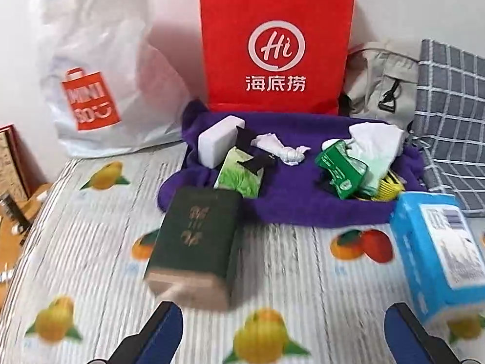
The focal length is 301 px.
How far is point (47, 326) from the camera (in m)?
0.26
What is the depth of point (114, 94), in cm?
33.7
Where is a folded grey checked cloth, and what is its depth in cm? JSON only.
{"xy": [469, 121], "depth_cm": 44.4}
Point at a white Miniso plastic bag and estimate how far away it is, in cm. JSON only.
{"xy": [102, 68], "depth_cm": 30.1}
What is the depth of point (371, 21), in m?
0.47
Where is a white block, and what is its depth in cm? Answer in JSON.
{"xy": [218, 137], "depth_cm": 39.7}
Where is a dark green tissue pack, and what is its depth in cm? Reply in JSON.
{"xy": [195, 247], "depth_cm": 27.4}
